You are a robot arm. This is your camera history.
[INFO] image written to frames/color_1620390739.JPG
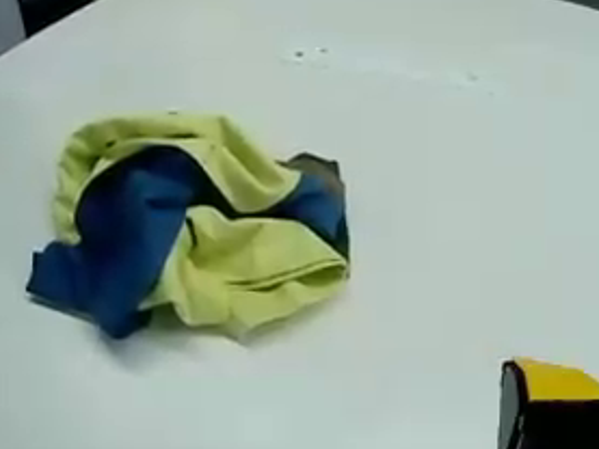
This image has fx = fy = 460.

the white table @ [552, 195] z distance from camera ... 375 millimetres.
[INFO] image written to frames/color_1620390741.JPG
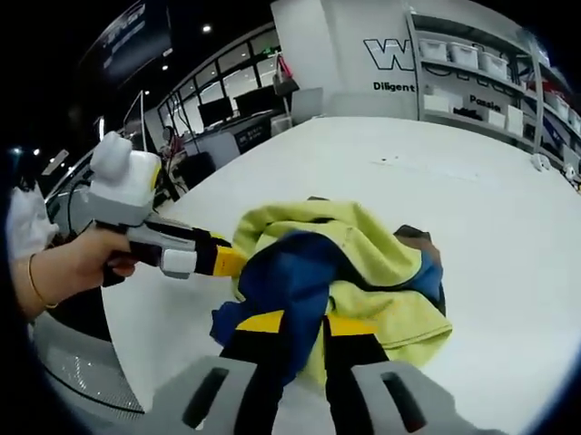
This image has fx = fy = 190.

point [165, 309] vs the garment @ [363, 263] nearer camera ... The garment @ [363, 263].
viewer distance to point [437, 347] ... 102 millimetres.
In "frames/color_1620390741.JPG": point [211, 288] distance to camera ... 209 millimetres.
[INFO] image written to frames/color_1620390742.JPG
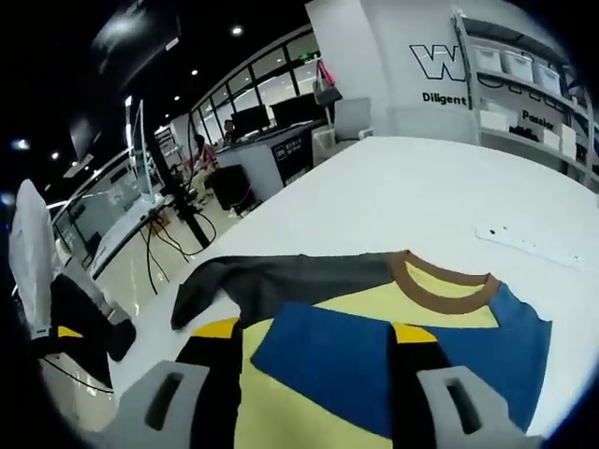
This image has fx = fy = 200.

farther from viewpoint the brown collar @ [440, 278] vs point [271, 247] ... Point [271, 247].
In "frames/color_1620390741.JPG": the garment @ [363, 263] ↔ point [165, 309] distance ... 247 millimetres.
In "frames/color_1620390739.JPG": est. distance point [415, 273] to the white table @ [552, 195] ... 172 millimetres.
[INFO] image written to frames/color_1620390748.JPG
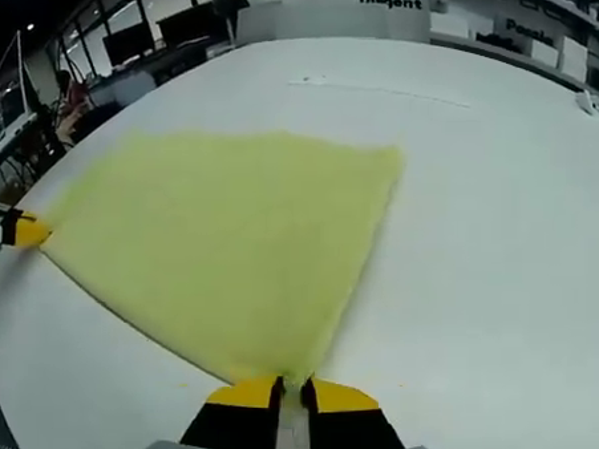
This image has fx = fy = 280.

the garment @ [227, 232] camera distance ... 186 millimetres.
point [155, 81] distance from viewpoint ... 1706 millimetres.
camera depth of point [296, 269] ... 157 millimetres.
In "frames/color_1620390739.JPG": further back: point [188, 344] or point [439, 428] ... Point [188, 344].
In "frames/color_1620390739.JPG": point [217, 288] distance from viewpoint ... 284 millimetres.
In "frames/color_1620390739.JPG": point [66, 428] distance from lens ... 217 millimetres.
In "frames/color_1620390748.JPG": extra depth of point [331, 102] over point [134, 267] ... 165 millimetres.
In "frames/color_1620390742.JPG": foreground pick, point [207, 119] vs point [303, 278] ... Point [303, 278].
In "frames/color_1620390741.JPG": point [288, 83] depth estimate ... 1910 millimetres.
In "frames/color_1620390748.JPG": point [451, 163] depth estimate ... 223 millimetres.
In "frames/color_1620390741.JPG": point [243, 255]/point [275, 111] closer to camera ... Point [243, 255].
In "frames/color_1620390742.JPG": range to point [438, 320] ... 152 millimetres.
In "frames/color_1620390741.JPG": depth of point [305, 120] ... 2000 millimetres.
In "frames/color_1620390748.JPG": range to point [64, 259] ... 201 millimetres.
